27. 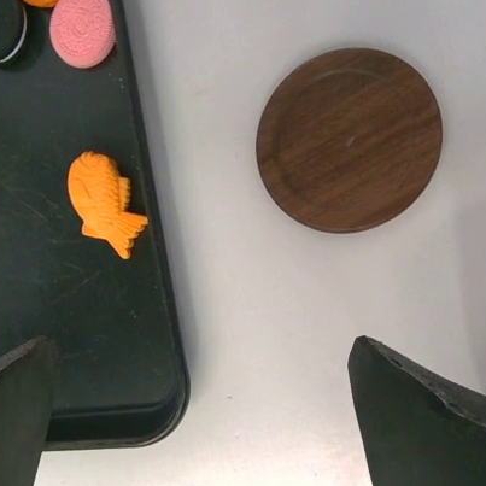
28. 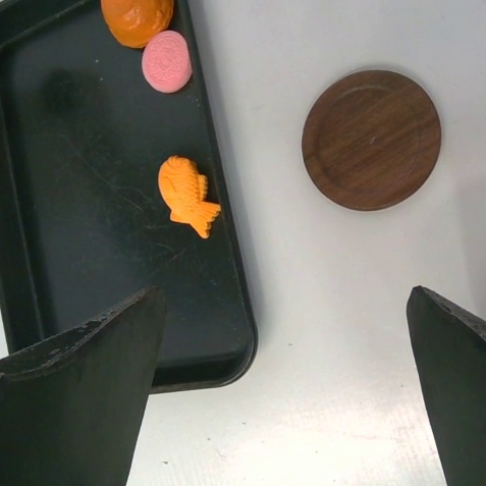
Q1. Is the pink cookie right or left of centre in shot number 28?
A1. Left.

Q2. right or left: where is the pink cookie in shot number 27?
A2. Left.

